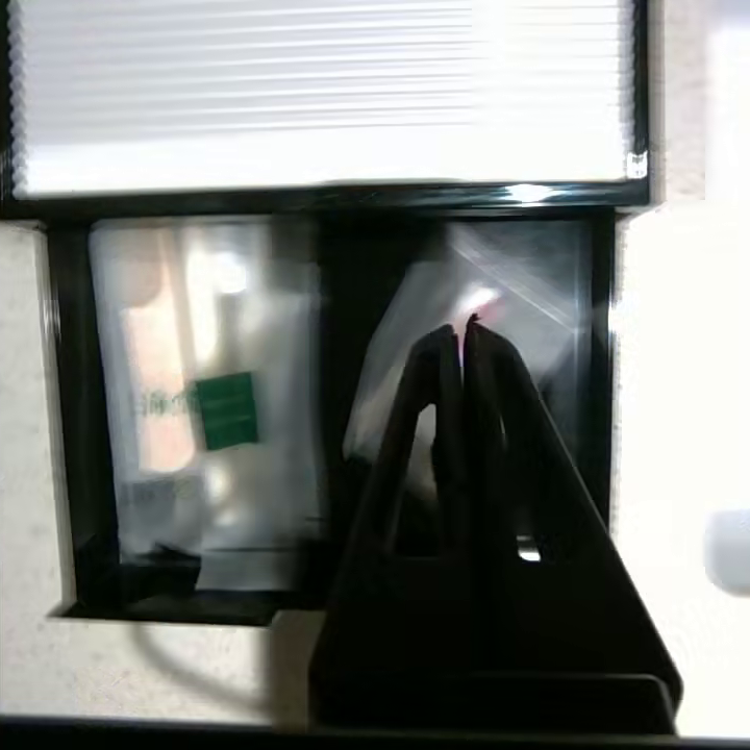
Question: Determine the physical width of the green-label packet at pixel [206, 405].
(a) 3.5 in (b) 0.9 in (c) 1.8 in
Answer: (b) 0.9 in

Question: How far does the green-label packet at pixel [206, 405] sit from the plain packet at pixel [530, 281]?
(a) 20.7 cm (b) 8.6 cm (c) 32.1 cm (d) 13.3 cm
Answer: (d) 13.3 cm

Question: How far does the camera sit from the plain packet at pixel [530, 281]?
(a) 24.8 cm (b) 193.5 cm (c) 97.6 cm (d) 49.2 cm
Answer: (a) 24.8 cm

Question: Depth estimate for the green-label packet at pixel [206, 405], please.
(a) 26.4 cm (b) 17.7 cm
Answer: (a) 26.4 cm

